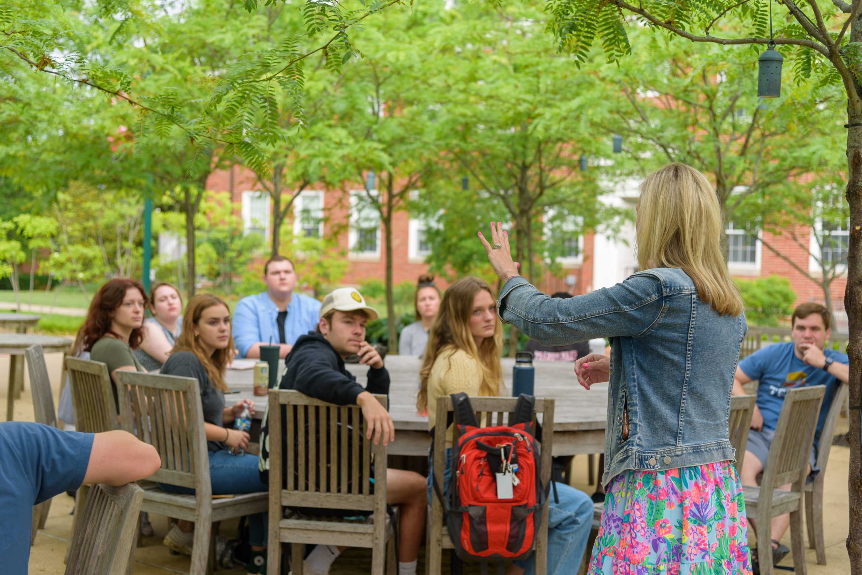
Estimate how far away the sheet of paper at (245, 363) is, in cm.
546.5
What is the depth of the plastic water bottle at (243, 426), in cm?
401.6
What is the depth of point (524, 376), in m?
3.908
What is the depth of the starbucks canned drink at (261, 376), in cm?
440.2
